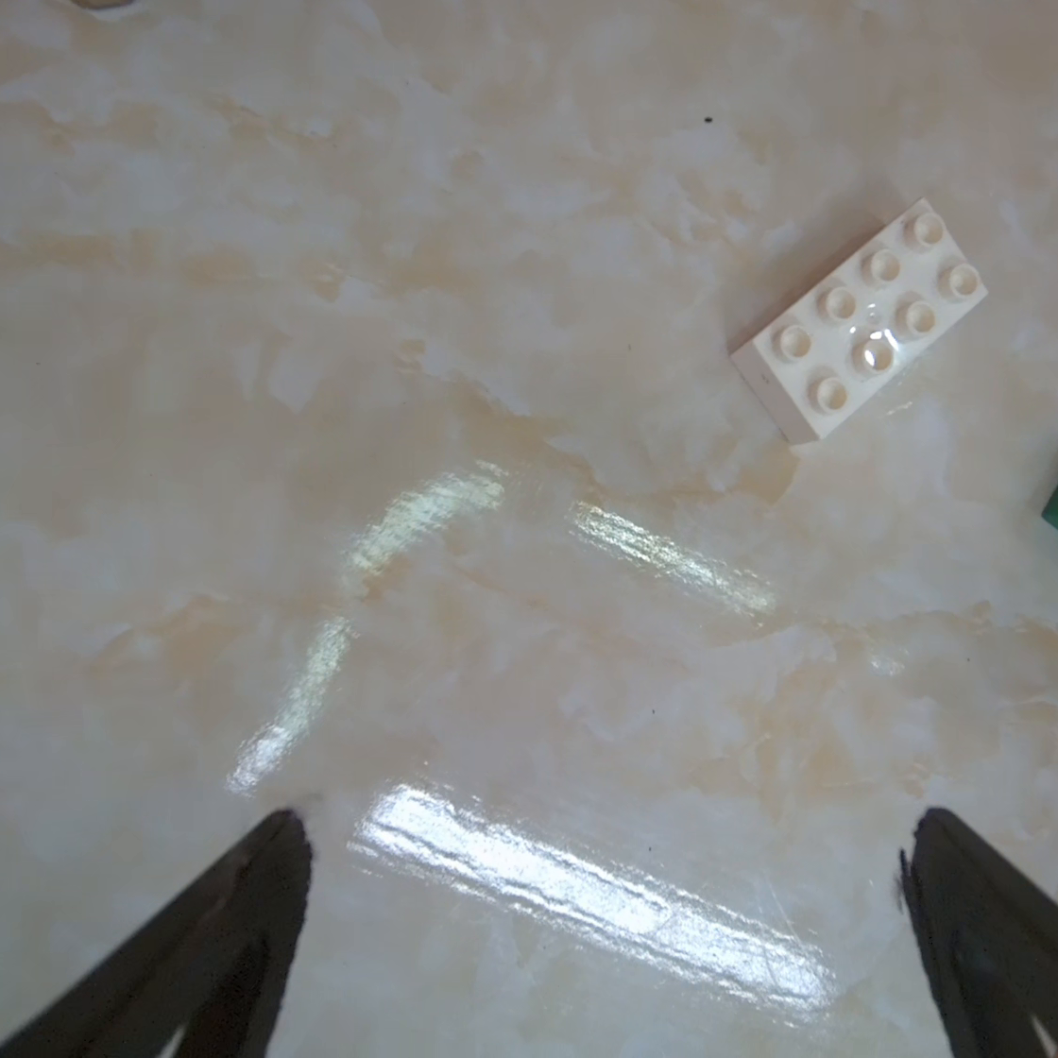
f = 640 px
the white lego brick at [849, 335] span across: 1.2 inches.
